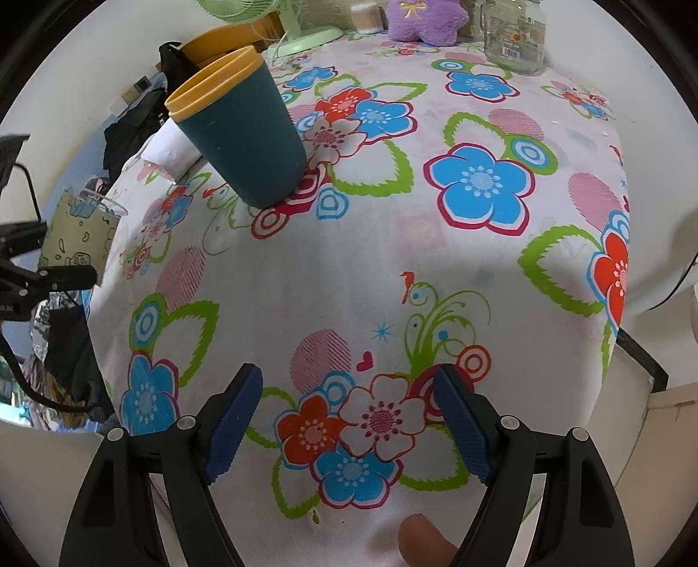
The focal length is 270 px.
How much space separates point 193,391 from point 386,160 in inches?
8.12

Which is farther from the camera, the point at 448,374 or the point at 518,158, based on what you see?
the point at 518,158

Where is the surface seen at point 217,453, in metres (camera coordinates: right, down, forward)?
(-0.039, 0.047, 0.065)

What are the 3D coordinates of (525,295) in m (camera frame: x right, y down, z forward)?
(0.095, -0.001, 0.121)

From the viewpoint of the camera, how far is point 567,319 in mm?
110

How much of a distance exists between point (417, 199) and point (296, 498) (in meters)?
0.187

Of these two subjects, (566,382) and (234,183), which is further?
(234,183)

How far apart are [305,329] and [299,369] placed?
0.022 metres

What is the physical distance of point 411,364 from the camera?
12.4cm

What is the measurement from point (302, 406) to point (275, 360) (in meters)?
0.030

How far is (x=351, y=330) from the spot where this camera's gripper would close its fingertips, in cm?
2.1

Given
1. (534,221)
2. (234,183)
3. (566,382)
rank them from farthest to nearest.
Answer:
1. (234,183)
2. (534,221)
3. (566,382)

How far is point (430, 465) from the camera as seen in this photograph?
104mm

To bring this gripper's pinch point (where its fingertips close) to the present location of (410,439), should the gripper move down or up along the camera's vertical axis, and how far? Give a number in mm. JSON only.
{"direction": "down", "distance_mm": 30}

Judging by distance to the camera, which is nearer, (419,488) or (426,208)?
(419,488)

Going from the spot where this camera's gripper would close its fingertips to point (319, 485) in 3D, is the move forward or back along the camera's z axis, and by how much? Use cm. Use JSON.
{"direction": "back", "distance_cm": 1.8}

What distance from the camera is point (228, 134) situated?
0.387 feet

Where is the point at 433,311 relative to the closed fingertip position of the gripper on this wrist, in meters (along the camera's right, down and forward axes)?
(0.042, -0.030, 0.001)

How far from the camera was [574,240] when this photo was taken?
0.122 meters

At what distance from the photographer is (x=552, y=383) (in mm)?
102

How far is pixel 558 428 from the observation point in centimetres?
9.2

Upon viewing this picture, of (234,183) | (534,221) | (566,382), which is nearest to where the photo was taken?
(566,382)

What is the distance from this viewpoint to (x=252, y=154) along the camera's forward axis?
0.137 metres

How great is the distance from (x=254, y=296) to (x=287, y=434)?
0.084 meters

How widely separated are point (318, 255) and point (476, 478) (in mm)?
150

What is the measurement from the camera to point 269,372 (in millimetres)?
139

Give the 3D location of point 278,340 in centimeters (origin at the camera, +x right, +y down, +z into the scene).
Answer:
(-3.8, 2.4, 14.5)
